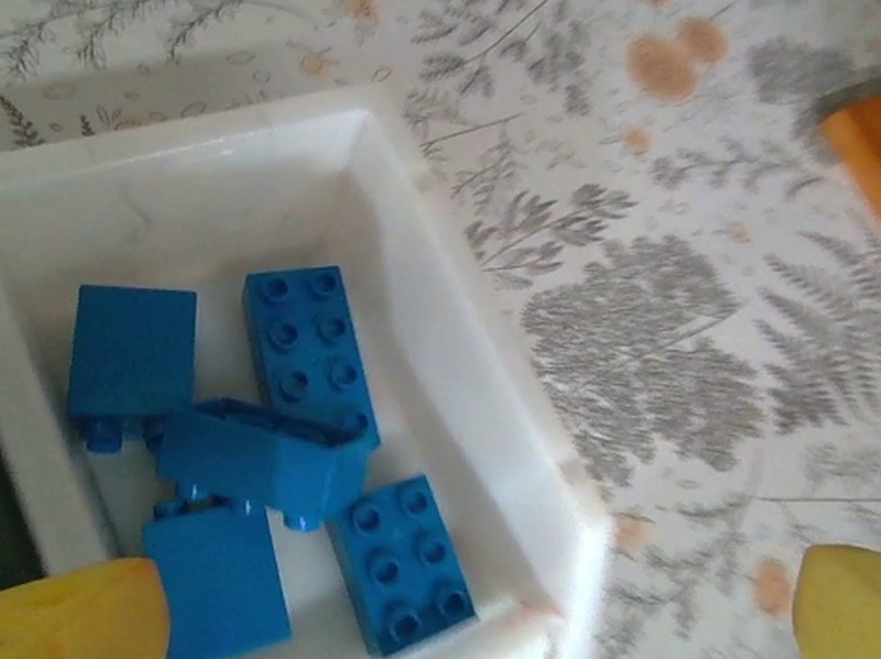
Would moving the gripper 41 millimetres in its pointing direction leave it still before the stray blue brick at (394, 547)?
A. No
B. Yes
B. Yes
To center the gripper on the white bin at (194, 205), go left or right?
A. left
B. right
A. left
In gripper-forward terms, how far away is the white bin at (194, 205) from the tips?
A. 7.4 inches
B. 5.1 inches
B. 5.1 inches
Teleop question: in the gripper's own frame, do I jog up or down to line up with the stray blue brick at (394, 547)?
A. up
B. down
B. down
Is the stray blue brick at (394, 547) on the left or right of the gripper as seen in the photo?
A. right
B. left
B. left
